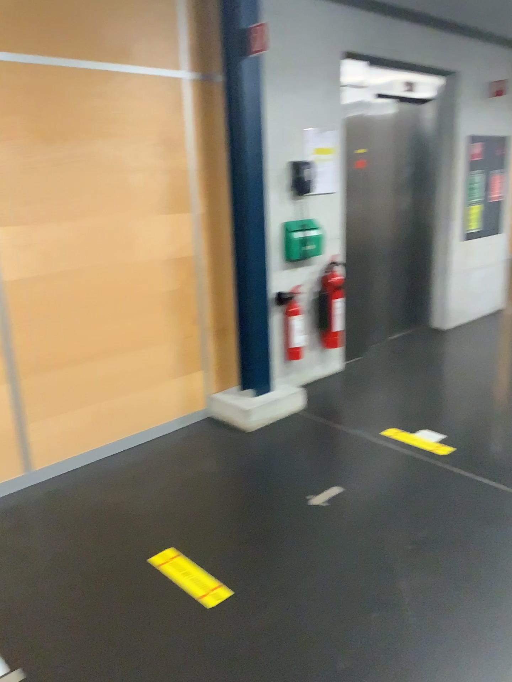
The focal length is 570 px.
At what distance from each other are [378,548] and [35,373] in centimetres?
184

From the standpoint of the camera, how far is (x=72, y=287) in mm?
2941

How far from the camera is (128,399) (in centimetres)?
331

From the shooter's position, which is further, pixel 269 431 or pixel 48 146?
pixel 269 431

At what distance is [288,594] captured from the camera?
2090 mm

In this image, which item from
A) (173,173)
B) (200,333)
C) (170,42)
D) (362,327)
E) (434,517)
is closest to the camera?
(434,517)

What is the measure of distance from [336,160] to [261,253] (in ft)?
3.34

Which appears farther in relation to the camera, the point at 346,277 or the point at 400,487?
the point at 346,277

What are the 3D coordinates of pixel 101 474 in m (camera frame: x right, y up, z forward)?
(-0.82, -0.75, 3.05)

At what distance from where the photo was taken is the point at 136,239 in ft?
10.4

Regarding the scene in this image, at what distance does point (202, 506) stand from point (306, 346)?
1.77 meters

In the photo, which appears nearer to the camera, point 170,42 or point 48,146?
point 48,146

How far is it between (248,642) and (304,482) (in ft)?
3.43

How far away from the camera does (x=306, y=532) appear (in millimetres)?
2453

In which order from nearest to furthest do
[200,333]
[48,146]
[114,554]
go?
[114,554], [48,146], [200,333]

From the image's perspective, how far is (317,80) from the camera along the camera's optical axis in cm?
374

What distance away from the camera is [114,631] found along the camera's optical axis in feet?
6.41

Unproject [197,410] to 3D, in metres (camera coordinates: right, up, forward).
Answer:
(-0.37, -0.50, 3.69)

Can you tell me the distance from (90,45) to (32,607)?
2.48 metres

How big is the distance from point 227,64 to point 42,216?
137 cm

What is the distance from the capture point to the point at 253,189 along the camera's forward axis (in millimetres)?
3539

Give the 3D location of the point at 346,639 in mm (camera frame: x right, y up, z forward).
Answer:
(303, -1011, 1878)

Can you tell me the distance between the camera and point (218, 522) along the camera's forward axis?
2555 mm
